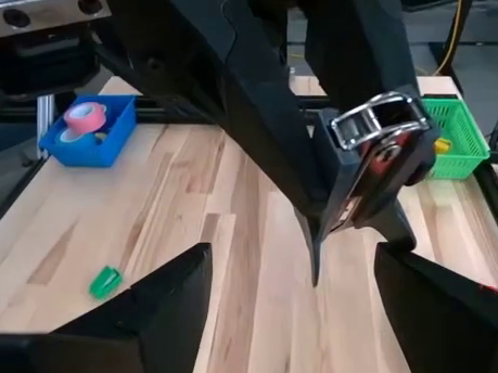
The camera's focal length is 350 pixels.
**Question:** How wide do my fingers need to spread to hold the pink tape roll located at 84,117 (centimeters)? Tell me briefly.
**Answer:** It measures about 5.9cm.

